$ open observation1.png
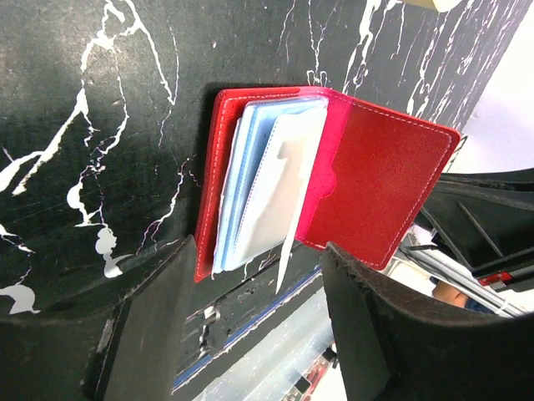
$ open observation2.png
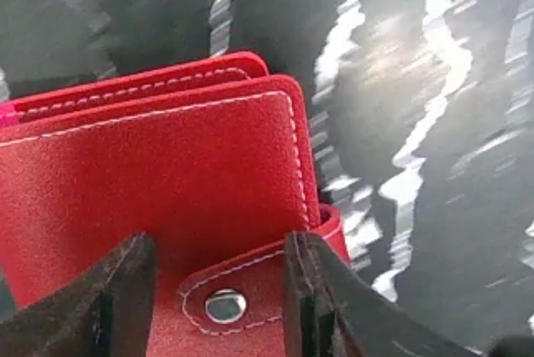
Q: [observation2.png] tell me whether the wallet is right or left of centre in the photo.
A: Left
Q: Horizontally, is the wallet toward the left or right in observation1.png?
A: Right
